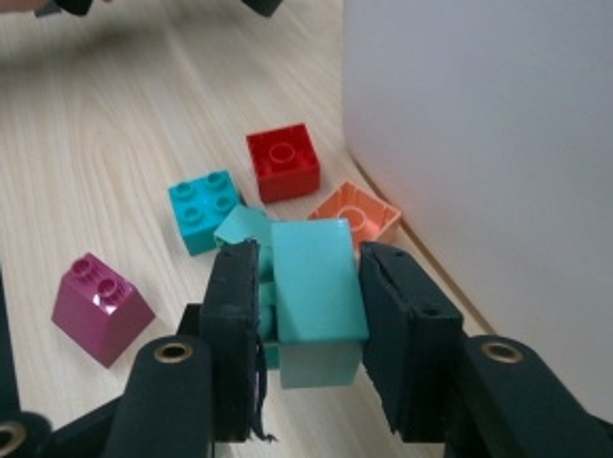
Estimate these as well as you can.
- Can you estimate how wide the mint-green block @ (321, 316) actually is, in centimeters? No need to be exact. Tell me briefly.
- The physical width of the mint-green block @ (321, 316) comes out to 2cm.
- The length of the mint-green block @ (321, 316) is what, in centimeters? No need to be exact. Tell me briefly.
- Along its longest axis, the mint-green block @ (321, 316) measures 4cm.
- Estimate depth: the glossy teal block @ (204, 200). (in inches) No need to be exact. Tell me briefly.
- The estimated depth of the glossy teal block @ (204, 200) from the camera is 9in.
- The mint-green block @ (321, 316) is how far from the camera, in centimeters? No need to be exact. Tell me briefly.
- From where the picture was taken, the mint-green block @ (321, 316) is about 9cm away.
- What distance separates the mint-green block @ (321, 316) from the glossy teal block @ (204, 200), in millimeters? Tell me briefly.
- Straight-line distance, the mint-green block @ (321, 316) to the glossy teal block @ (204, 200): 142mm.
